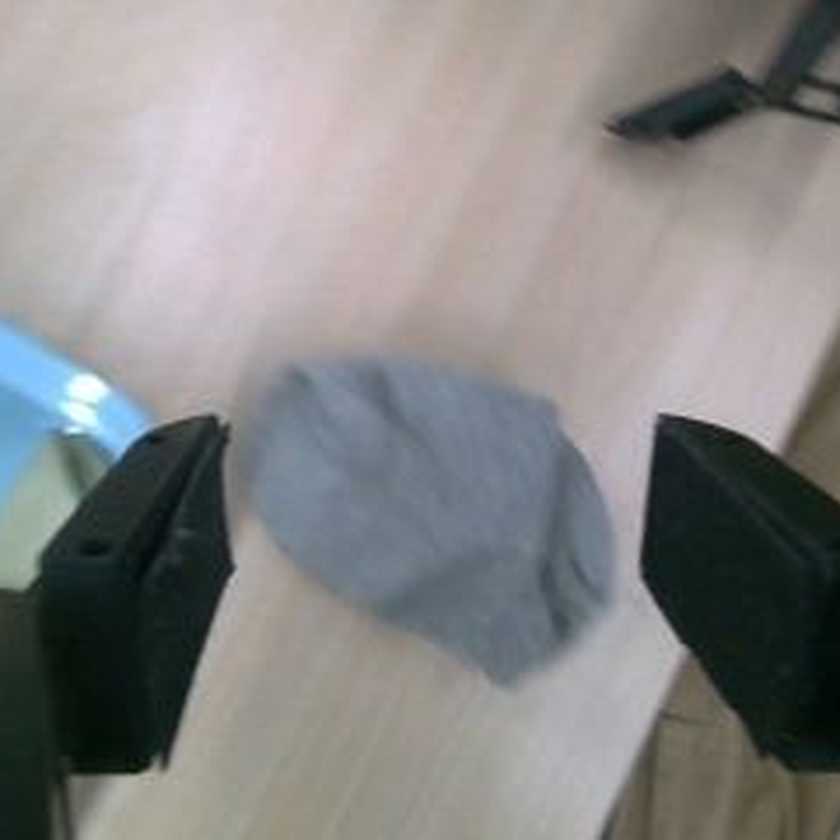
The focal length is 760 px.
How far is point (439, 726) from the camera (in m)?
0.246
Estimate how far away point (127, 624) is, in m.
0.069
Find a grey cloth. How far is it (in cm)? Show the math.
Position in the image: (418, 509)
Opposite edges: (259, 399), (610, 589)
Size in pixels = √((610 - 259)² + (589 - 399)²) = 399 px
Actual size ≈ 13.1 cm
Distance from the camera = focal length · actual size / size in pixels = 760 · 13.1 / 399 = 25.0 cm
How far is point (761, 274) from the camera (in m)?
0.262
